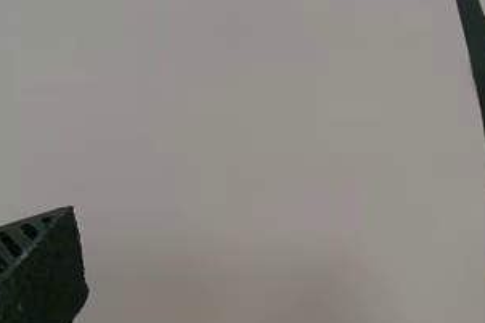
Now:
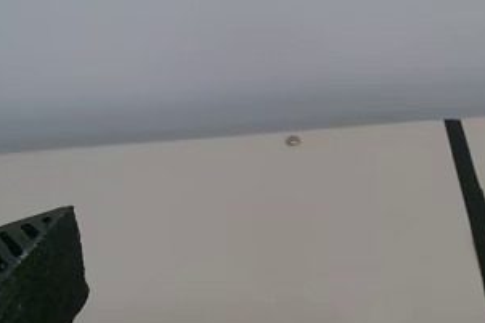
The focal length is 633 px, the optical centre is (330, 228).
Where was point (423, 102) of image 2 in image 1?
out of view
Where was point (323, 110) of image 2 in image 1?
out of view
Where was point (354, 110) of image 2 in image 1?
out of view
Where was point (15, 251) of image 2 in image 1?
on the gripper
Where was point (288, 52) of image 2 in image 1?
out of view
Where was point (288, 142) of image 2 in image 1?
out of view
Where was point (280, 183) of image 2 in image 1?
out of view
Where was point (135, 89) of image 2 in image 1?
out of view
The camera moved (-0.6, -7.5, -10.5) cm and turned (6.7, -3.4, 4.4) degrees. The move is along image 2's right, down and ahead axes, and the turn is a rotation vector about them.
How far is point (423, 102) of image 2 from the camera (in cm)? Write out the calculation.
Same point in image 1: out of view, so can't triangulate
Depth ~ 70.9 cm
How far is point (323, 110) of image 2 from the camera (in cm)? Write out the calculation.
Same point in image 1: out of view, so can't triangulate
Depth ~ 71.7 cm
